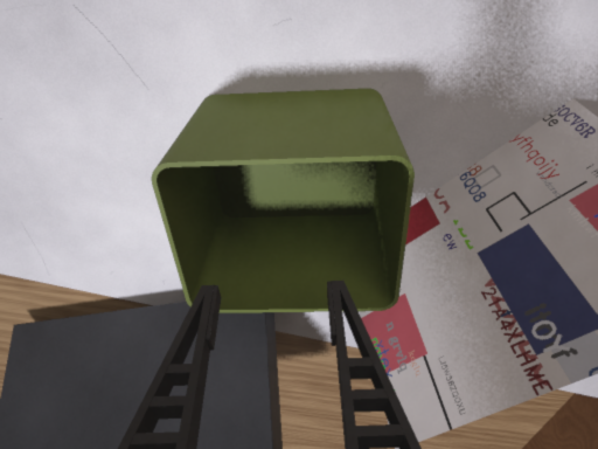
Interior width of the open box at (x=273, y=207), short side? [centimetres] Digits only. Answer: 6.6
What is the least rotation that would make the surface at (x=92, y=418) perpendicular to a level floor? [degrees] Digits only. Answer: 33
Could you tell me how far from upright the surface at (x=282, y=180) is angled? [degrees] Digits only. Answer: 90
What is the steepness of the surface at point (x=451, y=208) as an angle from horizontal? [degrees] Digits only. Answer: 78
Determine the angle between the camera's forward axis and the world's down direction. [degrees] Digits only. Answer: 35
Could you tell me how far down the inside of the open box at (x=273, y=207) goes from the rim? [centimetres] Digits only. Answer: 6.9
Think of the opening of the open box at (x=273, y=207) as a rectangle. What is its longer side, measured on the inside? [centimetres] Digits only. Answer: 8.3
